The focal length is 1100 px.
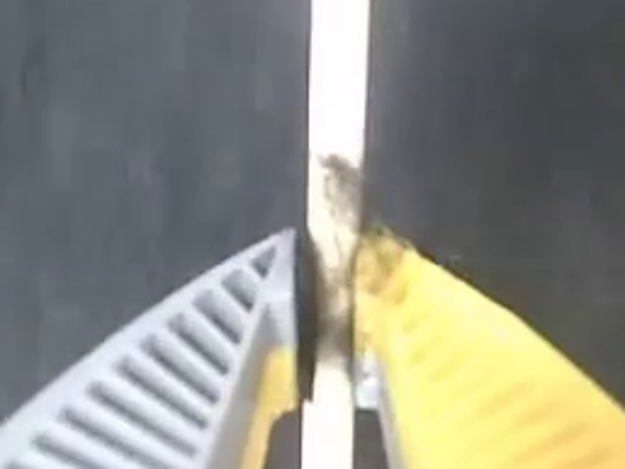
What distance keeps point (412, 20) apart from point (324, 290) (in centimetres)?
4.5

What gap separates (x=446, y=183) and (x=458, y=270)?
0.014 m

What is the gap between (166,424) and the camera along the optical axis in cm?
10.1

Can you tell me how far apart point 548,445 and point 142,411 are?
0.118 feet

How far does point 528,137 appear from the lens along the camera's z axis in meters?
0.158

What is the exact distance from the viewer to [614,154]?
15.9 cm

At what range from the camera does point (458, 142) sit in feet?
0.521

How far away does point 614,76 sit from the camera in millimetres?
154

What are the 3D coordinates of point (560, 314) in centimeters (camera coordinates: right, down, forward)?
(3.8, 1.2, 16.9)

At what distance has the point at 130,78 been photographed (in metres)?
0.157

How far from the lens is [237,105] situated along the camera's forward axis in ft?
0.517

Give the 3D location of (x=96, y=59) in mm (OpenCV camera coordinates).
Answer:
(-31, -25, 156)

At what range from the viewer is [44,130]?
6.30 inches

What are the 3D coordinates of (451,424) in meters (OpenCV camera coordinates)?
(0.012, 0.017, 0.101)

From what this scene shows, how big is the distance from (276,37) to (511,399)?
2.78 inches

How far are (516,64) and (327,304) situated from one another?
0.049 meters

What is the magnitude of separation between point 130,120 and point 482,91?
0.051 meters

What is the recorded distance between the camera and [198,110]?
0.158 metres
